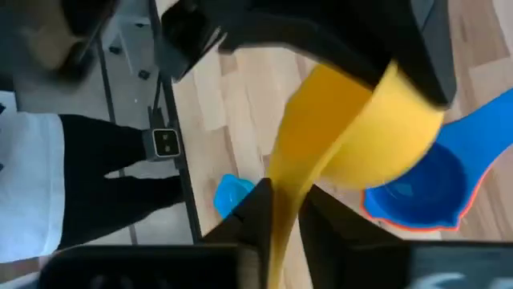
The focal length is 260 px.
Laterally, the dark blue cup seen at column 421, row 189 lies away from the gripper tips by 13 cm right.
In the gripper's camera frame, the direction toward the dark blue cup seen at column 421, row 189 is down.
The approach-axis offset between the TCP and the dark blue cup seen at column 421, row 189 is 11 cm.
